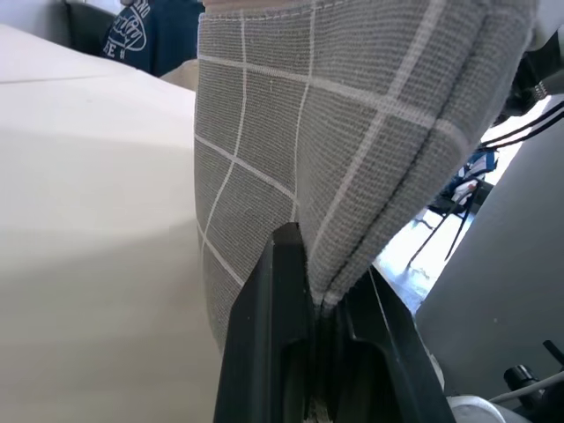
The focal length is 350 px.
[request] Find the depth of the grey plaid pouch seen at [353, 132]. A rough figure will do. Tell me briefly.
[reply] 7 cm.
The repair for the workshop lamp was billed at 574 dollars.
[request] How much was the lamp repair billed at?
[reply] The lamp repair was billed at 574 dollars.
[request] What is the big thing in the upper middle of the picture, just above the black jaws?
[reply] Grey fabric with white lines
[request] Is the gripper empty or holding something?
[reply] Holding something
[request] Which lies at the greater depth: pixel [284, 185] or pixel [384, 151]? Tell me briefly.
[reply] Pixel [284, 185].
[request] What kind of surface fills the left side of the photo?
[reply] A plain white tabletop
